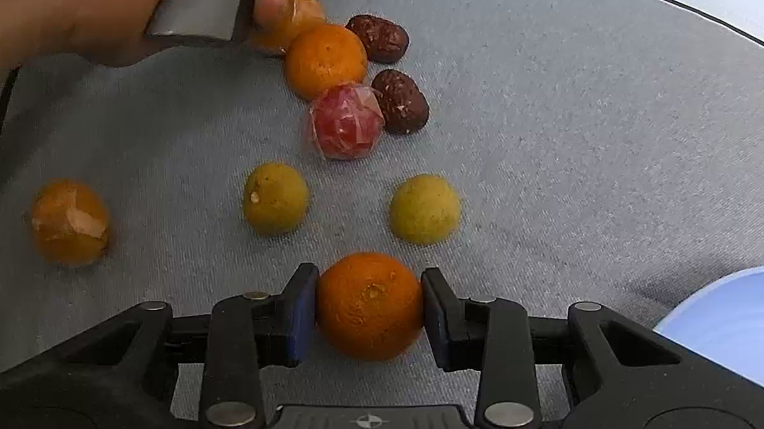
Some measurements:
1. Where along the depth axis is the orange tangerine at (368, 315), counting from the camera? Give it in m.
The camera is 0.117 metres from the orange tangerine at (368, 315).
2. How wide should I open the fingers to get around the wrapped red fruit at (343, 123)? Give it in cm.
It measures about 3.0 centimetres.
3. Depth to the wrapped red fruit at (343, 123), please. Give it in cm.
Looks like 18.8 centimetres.
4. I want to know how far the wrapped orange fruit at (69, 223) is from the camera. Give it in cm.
I'd estimate 16.5 centimetres.
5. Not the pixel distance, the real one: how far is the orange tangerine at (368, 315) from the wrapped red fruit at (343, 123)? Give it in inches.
About 3.6 inches.
